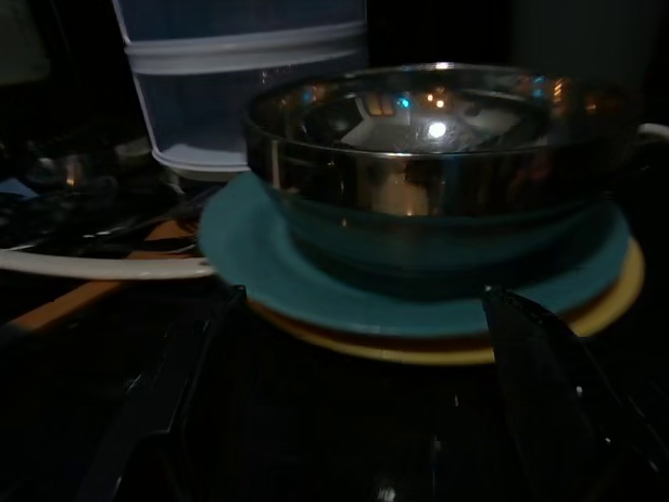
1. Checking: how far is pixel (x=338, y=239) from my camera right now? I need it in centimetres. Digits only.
18.2
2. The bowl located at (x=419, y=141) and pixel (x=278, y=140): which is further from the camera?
bowl located at (x=419, y=141)
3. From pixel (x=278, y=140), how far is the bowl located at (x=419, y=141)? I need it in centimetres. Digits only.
10.7
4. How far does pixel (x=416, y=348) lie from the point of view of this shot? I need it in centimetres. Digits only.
15.8
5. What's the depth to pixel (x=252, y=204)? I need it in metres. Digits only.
0.262
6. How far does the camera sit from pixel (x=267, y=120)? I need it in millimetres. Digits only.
219
